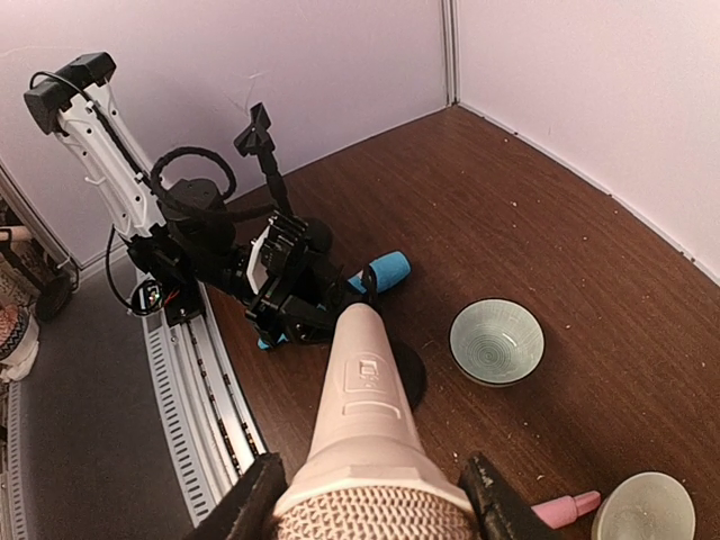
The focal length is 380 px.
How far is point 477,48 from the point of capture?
2.495 feet

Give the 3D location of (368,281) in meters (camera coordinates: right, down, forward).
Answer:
(0.004, 0.019, 0.498)

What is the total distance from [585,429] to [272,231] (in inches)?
15.95

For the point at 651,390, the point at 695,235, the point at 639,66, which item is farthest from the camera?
the point at 695,235

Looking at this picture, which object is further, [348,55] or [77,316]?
[348,55]

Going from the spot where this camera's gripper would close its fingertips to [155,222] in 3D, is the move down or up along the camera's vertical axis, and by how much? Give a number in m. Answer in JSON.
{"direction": "up", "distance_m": 0.103}

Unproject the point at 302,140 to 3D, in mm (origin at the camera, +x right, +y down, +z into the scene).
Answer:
(-142, -284, 816)

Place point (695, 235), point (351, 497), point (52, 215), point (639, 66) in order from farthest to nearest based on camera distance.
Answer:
point (52, 215), point (695, 235), point (639, 66), point (351, 497)

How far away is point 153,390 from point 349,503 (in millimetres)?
539

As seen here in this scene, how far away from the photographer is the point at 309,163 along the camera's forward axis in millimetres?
794

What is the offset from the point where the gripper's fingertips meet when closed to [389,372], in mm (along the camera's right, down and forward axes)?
(8, -14, 51)

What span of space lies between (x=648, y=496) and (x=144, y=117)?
944 mm

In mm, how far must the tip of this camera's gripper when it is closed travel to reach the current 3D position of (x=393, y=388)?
38

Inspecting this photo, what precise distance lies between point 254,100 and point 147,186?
426 millimetres

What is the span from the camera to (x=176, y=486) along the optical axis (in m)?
0.387

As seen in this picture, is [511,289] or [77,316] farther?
[77,316]

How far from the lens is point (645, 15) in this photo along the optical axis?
1.271ft

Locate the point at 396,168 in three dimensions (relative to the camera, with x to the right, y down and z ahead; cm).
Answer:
(6.1, -19.6, 73.9)

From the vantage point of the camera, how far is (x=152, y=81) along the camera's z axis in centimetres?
57.0

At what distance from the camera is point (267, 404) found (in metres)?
0.457

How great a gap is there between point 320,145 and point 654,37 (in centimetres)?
71.6

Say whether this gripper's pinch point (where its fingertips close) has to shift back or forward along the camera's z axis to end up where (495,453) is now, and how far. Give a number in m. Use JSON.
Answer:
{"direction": "forward", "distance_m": 0.285}

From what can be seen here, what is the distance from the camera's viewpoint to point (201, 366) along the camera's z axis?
1.673ft

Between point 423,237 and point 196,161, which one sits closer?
point 423,237

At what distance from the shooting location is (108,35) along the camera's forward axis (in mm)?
470

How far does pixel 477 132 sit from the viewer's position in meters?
0.794

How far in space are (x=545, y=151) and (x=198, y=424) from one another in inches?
31.64
